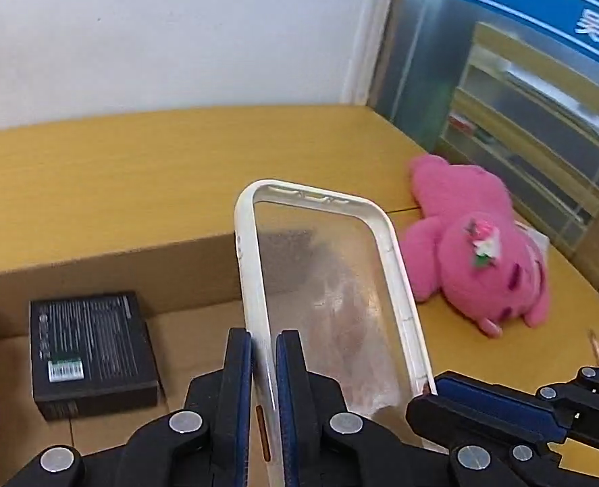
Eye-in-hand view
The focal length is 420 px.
(1) does the point at x=360, y=345 sit closer to the lens than the black carton seen at x=90, y=354 does
Solution: yes
(2) From where the camera sits, does the open cardboard box seen at x=144, y=259 lie nearer than the point at x=206, y=477?
Solution: no
(3) Distance to the point at x=359, y=111 exceeds distance to the point at x=445, y=1 by how much? Tell me briefly.
Solution: Something like 0.185 meters.
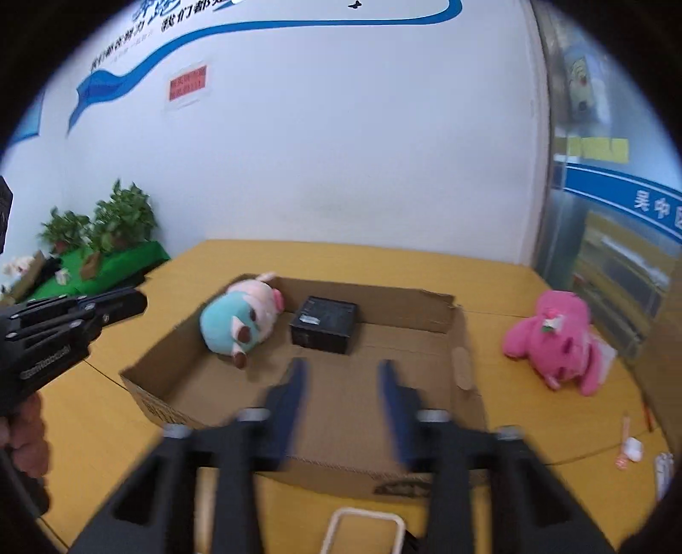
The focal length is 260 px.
(4) does the green cloth seen at x=119, y=263 sit closer to the lens than the shallow cardboard box seen at x=463, y=341 does
Solution: no
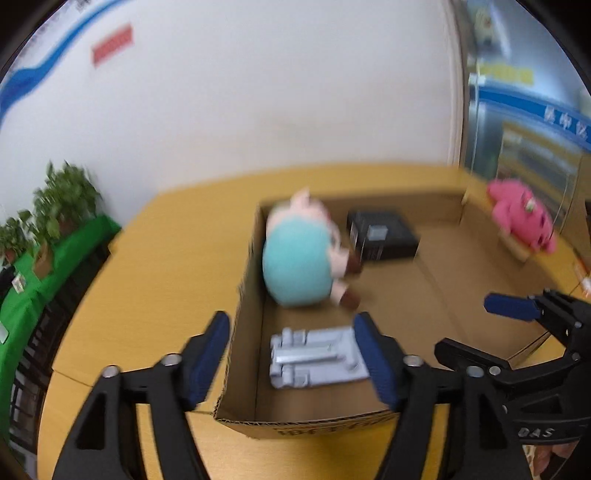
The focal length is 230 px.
(5) does the black box seen at x=384, y=236 sit closer to the lens than the cardboard box seen at x=255, y=258 does
Solution: no
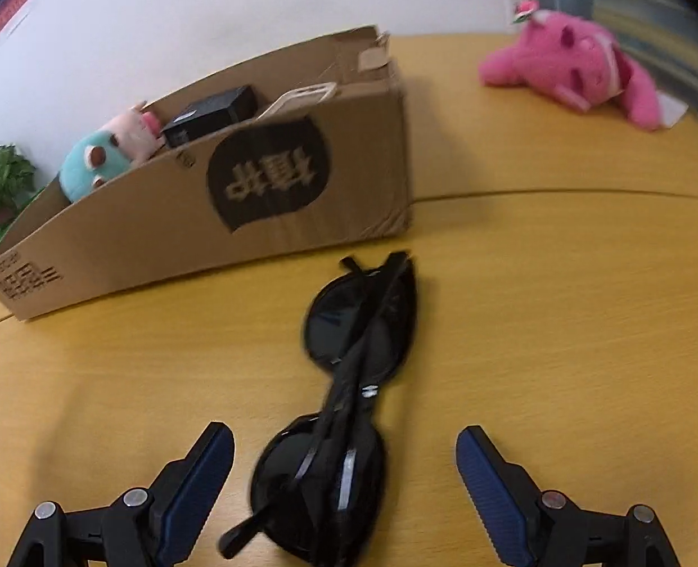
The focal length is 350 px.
(6) does the point at x=90, y=456 sit closer to the lens than the folded black sunglasses seen at x=342, y=426 does
Solution: no
